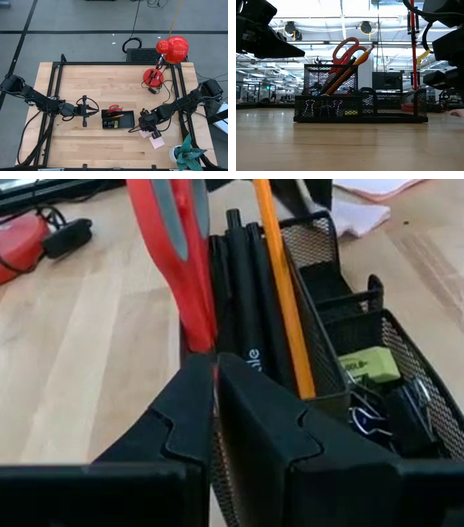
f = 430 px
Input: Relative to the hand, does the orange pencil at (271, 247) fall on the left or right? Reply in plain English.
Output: Confirmed: right.
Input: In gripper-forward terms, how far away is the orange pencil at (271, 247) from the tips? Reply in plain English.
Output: It's 3.8 inches.
